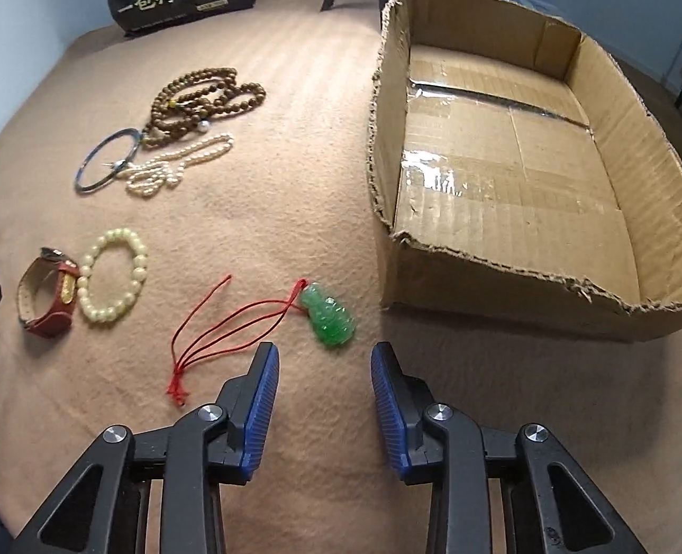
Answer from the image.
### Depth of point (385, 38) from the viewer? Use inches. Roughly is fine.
It's about 5 inches away.

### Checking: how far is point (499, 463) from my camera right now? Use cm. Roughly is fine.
Somewhere near 6 centimetres.

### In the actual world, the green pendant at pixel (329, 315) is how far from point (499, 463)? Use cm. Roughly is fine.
Approximately 9 centimetres.

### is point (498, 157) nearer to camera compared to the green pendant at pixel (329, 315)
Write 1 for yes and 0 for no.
0

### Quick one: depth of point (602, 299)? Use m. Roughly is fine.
About 0.07 metres.

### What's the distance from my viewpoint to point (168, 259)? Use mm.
160 millimetres.

